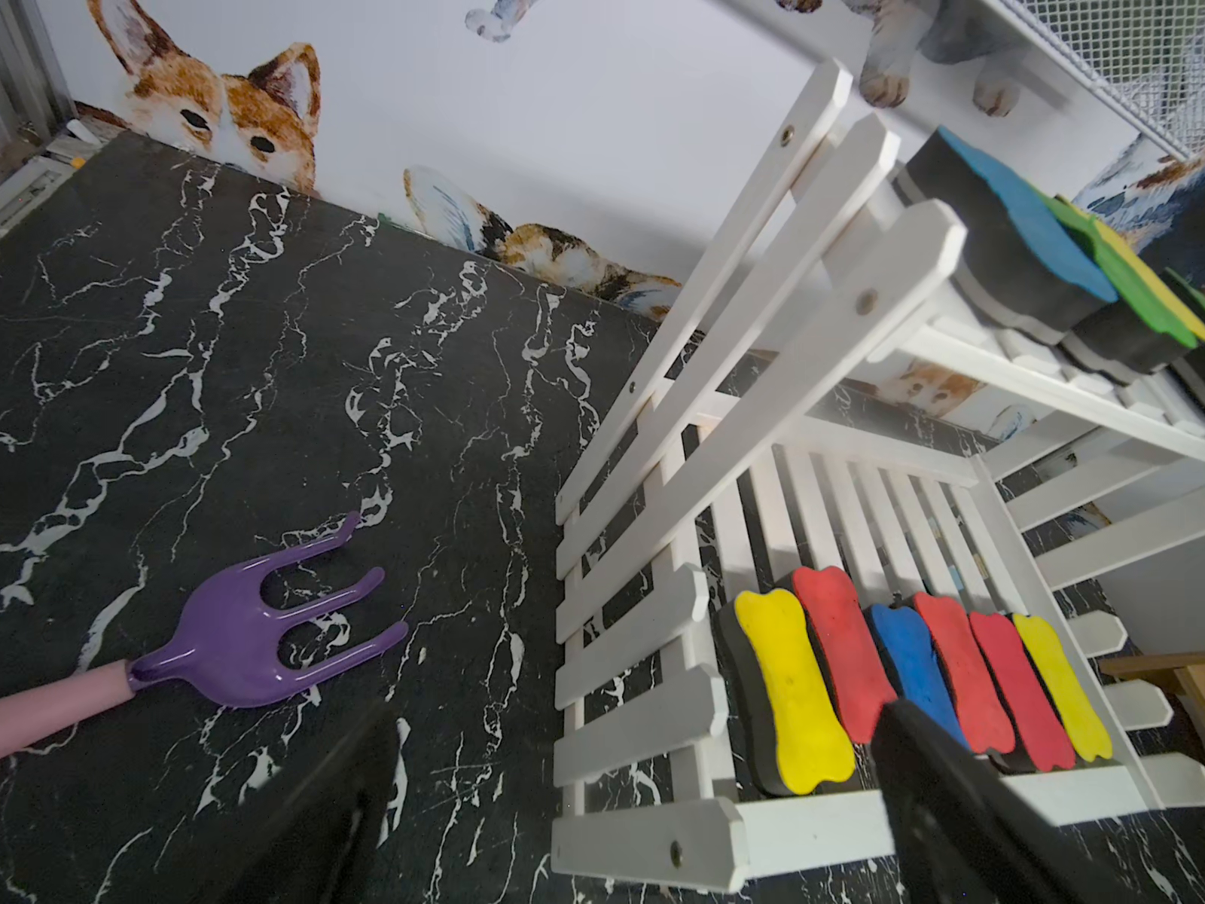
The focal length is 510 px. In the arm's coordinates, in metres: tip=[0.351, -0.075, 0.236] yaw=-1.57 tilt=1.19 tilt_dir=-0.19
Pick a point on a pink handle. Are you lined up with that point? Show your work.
Pink handle: at (64, 707)
Going straight down, the gripper lands at: (446, 818)
Error right in the image ≈ -0.164 m
Error up in the image ≈ 0.029 m
Image right, in the arm's axes = (cos(yaw), sin(yaw)) = (cos(-1.57), sin(-1.57)) = (0.001, -1.000)
Image up, in the arm's axes = (-sin(yaw), cos(yaw)) = (1.000, 0.001)
Move = error right × image right + error up × image up = -0.164 × (0.001, -1.000) + 0.029 × (1.000, 0.001) = (0.029, 0.164) m
Goal = tip + move = (0.351, -0.075) + (0.029, 0.164) = (0.380, 0.089) m
Distance to move = √(0.029² + 0.164²) = 0.167 m
Lined up (within 0.02 m)? 0.167 ≥ 0.02, so no
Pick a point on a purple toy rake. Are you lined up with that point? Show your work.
Purple toy rake: at (220, 651)
Going straight down, the gripper lands at: (446, 818)
Error right in the image ≈ -0.121 m
Error up in the image ≈ 0.057 m
Image right, in the arm's axes = (cos(yaw), sin(yaw)) = (cos(-1.57), sin(-1.57)) = (0.001, -1.000)
Image up, in the arm's axes = (-sin(yaw), cos(yaw)) = (1.000, 0.001)
Move = error right × image right + error up × image up = -0.121 × (0.001, -1.000) + 0.057 × (1.000, 0.001) = (0.057, 0.121) m
Goal = tip + move = (0.351, -0.075) + (0.057, 0.121) = (0.408, 0.046) m
Distance to move = √(0.057² + 0.121²) = 0.134 m
Lined up (within 0.02 m)? 0.134 ≥ 0.02, so no
